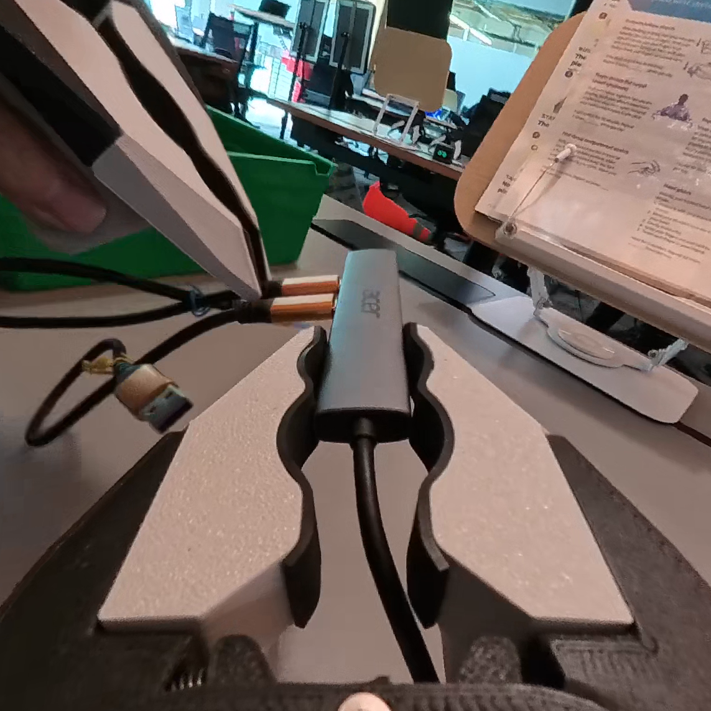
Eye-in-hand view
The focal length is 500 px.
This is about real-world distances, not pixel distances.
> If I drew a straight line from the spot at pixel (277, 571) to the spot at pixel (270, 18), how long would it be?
Straight line: 571.8 cm.
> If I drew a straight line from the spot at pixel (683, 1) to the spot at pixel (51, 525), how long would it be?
Straight line: 59.3 cm.
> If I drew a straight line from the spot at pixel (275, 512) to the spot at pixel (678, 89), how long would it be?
Straight line: 50.9 cm.
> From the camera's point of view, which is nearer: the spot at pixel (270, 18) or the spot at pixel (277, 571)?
Looks like the spot at pixel (277, 571).
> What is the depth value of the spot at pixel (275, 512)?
7.6 cm or so.
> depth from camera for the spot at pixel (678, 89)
Around 42.2 cm.
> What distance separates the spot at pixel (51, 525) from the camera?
Close to 19.3 cm.
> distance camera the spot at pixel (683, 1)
Roughly 43.7 cm from the viewpoint.
